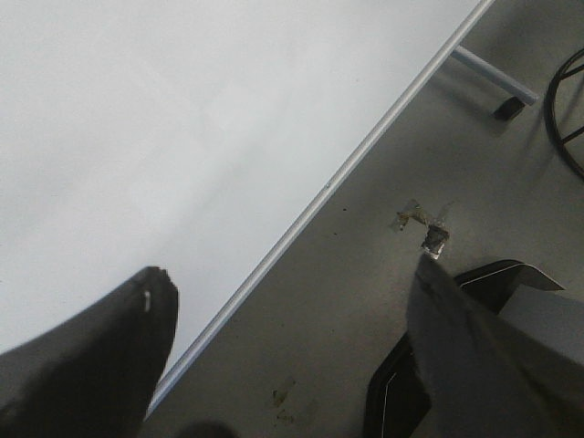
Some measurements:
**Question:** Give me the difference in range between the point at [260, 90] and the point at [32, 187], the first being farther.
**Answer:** 3.2 in

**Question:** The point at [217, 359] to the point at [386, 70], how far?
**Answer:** 33.0 in

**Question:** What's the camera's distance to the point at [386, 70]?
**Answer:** 18.0 in

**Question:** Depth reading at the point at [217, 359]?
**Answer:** 41.9 in

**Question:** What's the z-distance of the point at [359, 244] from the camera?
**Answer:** 43.9 in

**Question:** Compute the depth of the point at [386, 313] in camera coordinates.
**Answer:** 42.1 in

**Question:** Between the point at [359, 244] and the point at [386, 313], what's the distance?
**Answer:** 6.9 in

